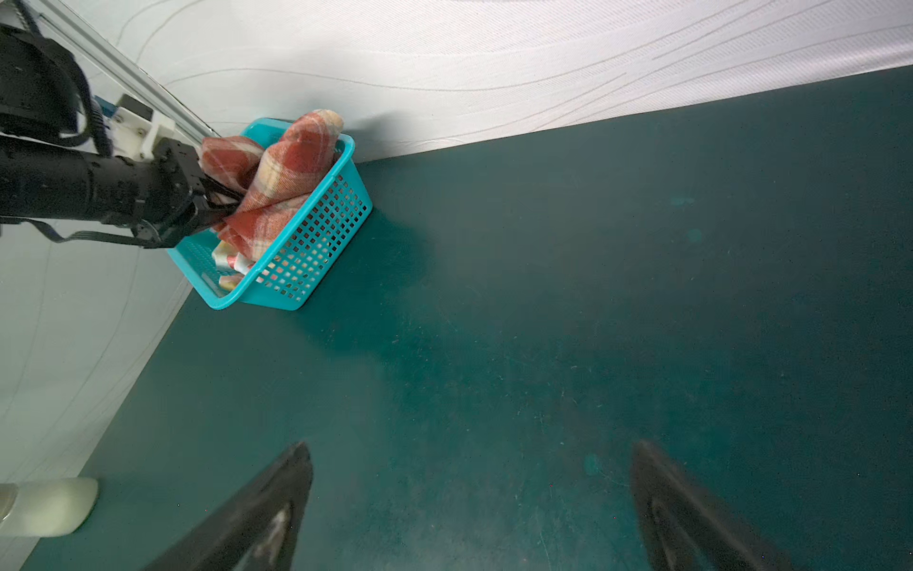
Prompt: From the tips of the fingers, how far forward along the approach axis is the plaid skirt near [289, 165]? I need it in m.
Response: about 0.337 metres

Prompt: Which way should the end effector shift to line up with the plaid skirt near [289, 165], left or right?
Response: left

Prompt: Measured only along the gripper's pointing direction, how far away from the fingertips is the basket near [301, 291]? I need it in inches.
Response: about 13.6 inches

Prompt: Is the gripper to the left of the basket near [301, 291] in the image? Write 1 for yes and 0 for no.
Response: 0

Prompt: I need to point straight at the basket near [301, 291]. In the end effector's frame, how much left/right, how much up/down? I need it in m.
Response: 0.233 metres left / 0.139 metres down

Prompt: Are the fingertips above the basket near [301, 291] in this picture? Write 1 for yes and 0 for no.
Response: 0

